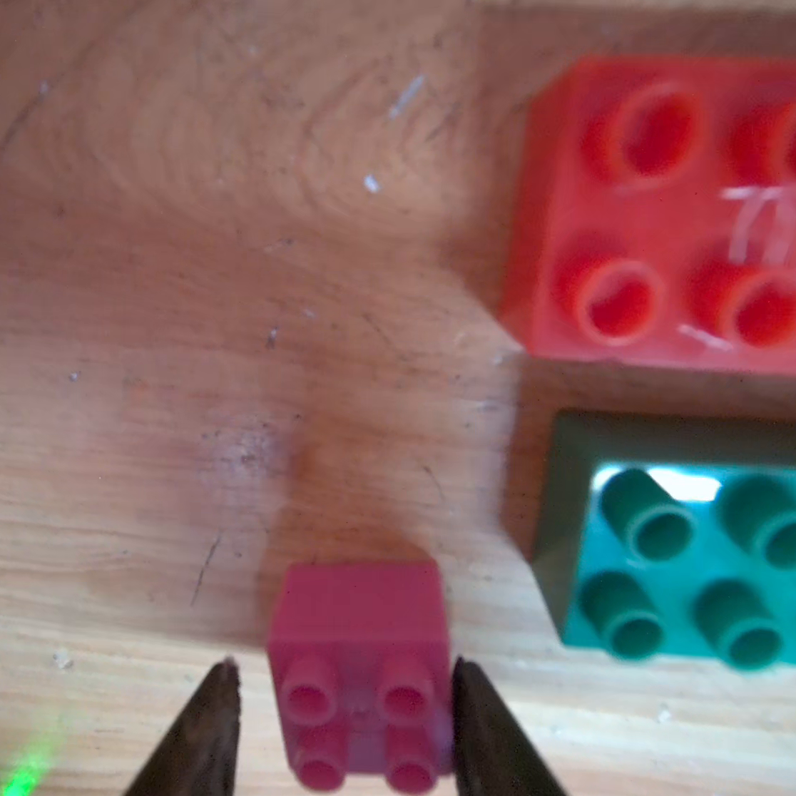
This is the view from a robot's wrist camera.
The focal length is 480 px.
Wrist image vertical direction from the gripper's centerline for the green brick at (x=783, y=563) ... Up
alignment offset from the gripper's centerline to the pink brick at (x=359, y=630) ... 0.2 in to the right / 0.8 in up
depth to the green brick at (x=783, y=563) ... 2.7 in
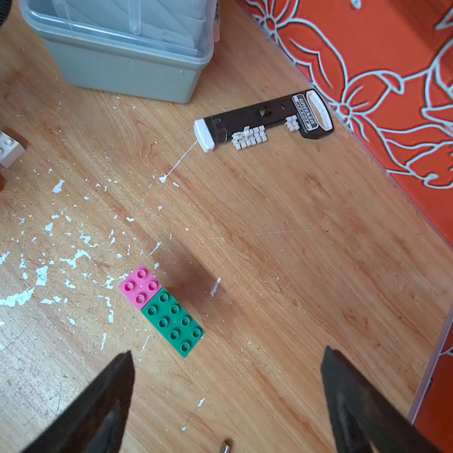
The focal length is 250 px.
depth to the green brick at (x=174, y=321) ... 10.3 in
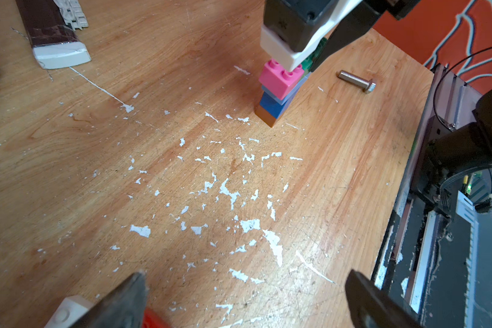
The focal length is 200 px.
depth to the white brick at (x=58, y=318) ... 5.7 in
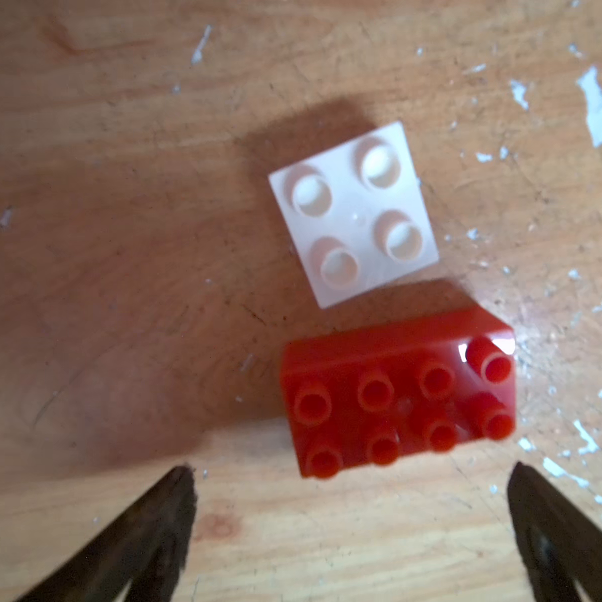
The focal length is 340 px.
depth to the red lego brick at (x=399, y=396) ... 3.5 in
